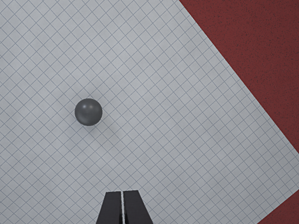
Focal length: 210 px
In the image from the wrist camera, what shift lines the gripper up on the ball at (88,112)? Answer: Left: 43 millimetres, up: 29 millimetres.
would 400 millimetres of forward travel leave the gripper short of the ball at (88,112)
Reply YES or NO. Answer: NO.
